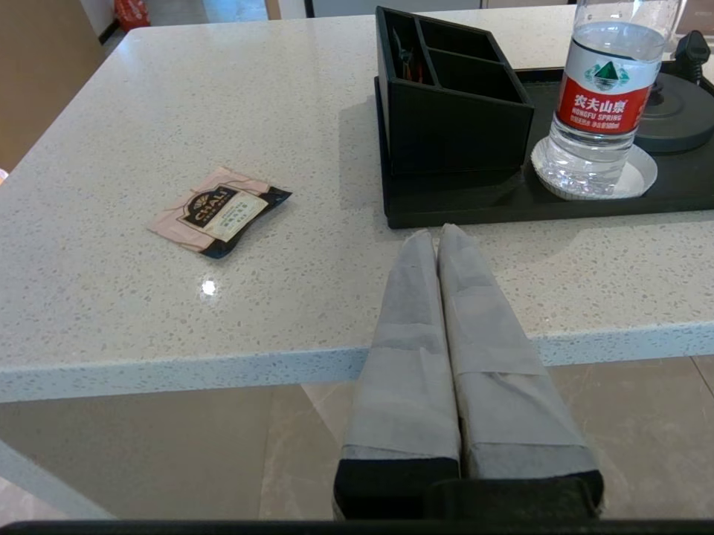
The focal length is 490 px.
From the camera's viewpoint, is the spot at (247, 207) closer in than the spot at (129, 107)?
Yes.
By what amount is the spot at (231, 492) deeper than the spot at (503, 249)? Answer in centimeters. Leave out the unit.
54.1
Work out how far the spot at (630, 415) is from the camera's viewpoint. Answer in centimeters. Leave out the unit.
111.7
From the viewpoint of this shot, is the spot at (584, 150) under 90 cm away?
Yes.
